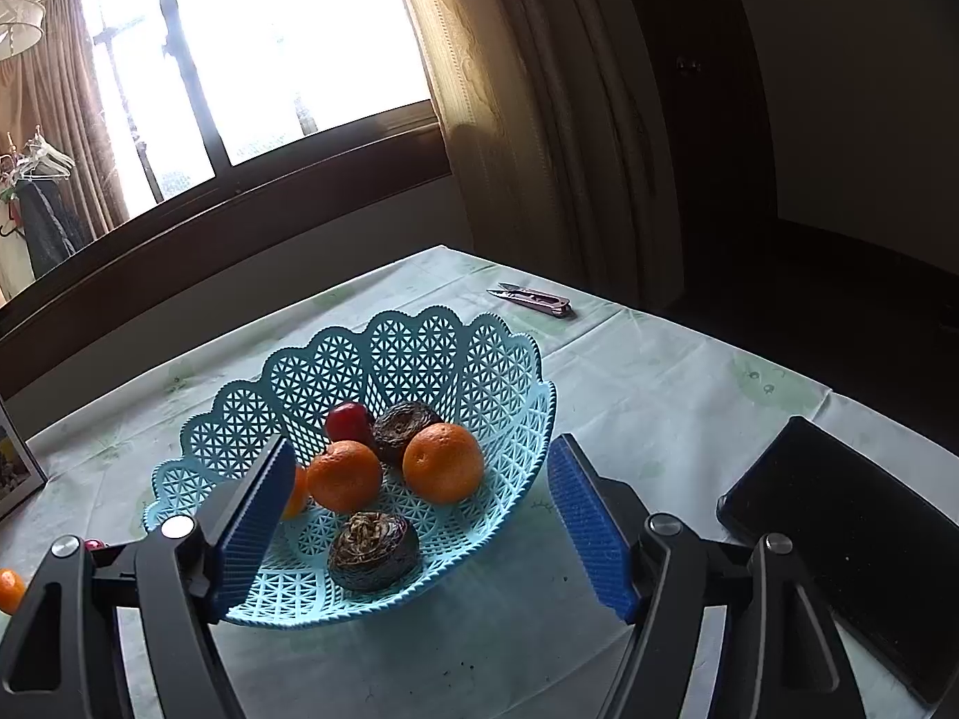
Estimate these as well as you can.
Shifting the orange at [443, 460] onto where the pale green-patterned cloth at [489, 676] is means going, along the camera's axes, 0.015 m to the right, 0.068 m down and 0.066 m back.
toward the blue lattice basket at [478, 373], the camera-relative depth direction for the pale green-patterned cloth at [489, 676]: farther
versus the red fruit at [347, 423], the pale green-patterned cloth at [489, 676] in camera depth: closer
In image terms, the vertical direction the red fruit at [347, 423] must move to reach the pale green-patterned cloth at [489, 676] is down.
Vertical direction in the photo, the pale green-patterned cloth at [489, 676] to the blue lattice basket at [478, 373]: up.
